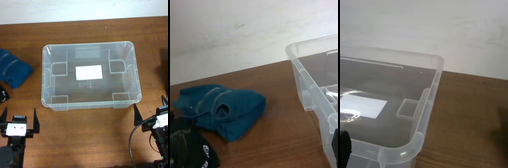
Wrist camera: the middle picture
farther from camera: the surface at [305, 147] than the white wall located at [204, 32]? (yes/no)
No.
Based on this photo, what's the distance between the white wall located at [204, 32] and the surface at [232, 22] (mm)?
That's roughly 112mm.
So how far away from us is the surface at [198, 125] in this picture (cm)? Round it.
36cm.
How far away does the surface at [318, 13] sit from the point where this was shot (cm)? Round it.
53cm from the camera.
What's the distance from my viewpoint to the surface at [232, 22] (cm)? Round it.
Close to 55cm.
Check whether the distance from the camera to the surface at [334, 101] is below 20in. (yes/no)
Yes.
